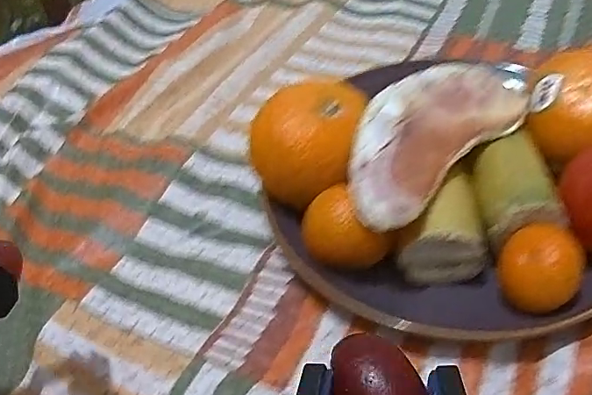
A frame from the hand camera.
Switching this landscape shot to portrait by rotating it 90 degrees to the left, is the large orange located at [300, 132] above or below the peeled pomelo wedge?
Below
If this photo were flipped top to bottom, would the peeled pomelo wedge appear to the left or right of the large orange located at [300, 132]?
Right
